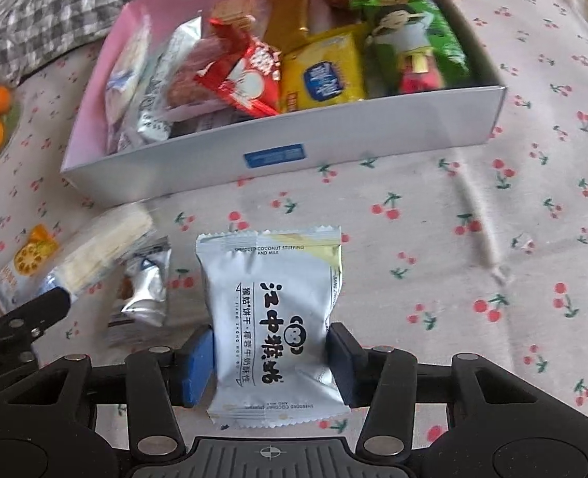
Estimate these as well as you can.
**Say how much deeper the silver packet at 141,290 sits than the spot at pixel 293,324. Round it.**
~6 cm

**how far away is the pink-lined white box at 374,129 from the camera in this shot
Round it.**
~19 cm

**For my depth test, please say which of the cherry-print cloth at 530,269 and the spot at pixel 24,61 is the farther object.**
The spot at pixel 24,61

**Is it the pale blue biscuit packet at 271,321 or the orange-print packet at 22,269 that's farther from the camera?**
The orange-print packet

